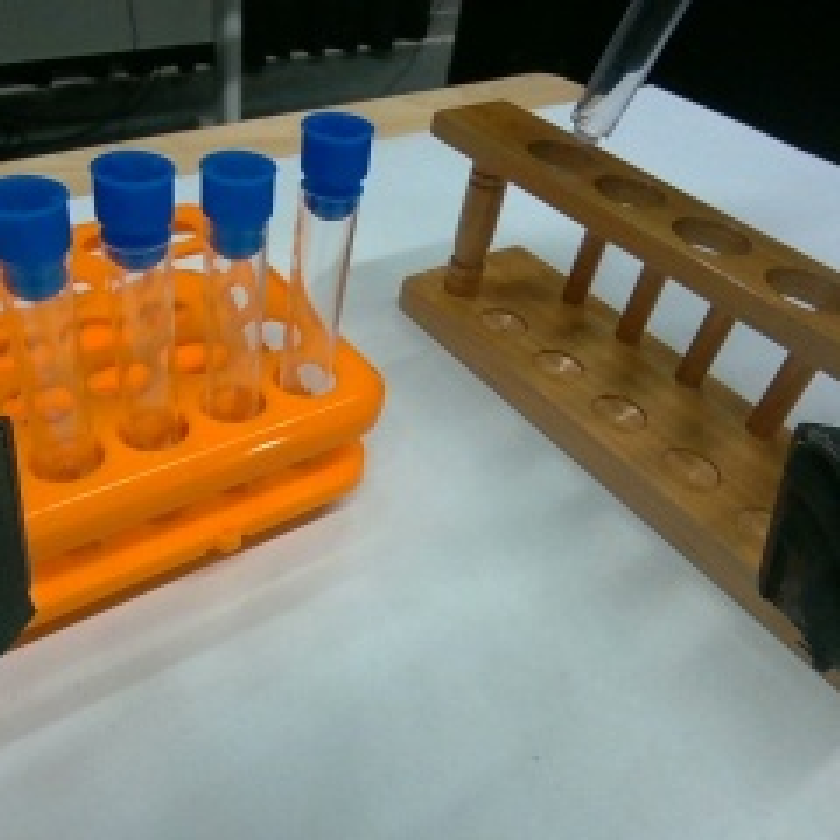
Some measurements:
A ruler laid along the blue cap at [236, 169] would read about 2 cm.
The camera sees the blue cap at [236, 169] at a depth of 16 cm.
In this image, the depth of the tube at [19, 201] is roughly 14 cm.
